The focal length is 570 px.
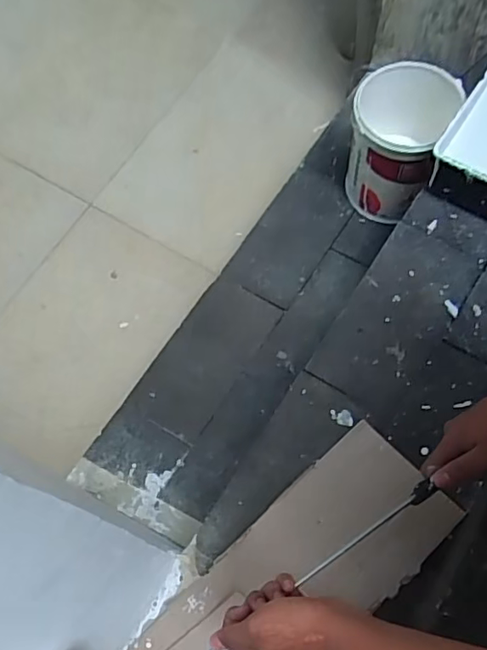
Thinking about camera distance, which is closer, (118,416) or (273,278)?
(118,416)

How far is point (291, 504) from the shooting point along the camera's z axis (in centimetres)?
74.3

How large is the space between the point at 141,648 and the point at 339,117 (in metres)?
1.063

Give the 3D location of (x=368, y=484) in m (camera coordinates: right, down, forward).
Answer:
(0.174, 0.222, 0.756)

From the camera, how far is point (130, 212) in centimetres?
140.3

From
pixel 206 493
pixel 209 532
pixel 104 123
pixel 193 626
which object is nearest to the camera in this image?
pixel 193 626

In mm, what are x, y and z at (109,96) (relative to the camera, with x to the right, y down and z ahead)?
(-316, -521, 1525)

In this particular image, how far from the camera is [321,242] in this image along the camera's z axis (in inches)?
44.93

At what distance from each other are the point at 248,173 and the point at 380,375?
797mm

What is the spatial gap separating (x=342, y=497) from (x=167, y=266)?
744 millimetres

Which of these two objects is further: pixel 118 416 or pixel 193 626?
pixel 118 416

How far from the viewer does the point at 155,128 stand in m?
1.491

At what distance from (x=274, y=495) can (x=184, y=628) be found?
0.684 ft

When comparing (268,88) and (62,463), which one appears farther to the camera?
(268,88)

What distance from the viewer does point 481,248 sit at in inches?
36.21

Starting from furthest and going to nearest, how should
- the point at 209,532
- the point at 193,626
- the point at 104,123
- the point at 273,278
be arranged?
the point at 104,123, the point at 273,278, the point at 209,532, the point at 193,626

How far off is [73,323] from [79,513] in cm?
93.3

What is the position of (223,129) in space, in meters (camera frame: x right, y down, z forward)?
(-0.042, -0.444, 1.493)

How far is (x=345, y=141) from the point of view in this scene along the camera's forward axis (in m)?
1.250

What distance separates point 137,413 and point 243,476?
29.2 cm

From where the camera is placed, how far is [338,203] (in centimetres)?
118.4

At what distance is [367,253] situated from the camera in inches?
44.44

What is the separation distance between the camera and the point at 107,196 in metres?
1.400
